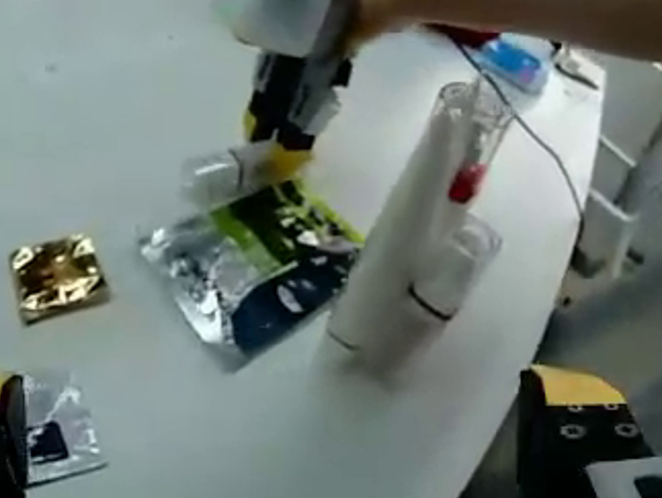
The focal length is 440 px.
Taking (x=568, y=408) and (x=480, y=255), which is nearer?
(x=568, y=408)

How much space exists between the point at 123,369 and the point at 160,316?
1.75 inches

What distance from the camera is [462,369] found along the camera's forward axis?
0.291 meters

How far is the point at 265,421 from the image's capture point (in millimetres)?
232

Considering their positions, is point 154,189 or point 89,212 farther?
point 154,189

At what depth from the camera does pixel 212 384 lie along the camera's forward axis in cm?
23.7

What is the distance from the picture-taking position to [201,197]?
1.084 feet

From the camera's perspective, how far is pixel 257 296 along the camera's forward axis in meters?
0.286

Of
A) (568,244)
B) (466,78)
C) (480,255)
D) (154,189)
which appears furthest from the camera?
(466,78)

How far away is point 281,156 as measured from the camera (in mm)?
343

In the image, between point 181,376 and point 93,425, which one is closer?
point 93,425

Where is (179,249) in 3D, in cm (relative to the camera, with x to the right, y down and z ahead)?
(-10.7, 0.1, 29.5)

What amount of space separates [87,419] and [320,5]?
0.923 feet

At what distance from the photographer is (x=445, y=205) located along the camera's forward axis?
0.680 ft

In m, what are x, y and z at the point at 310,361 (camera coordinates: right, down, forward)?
(-0.011, 0.071, 0.266)

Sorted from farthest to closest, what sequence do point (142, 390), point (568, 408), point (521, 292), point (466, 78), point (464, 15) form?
point (466, 78)
point (521, 292)
point (464, 15)
point (142, 390)
point (568, 408)

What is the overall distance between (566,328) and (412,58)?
0.579 metres

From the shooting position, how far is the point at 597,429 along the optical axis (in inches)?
3.21

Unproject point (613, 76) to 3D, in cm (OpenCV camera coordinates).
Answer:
(140.1, -74.5, 164.5)

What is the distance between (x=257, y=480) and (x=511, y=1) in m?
0.327

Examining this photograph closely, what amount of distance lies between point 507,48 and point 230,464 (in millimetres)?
878

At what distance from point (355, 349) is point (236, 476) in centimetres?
9.7

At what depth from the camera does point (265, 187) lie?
36.3 centimetres
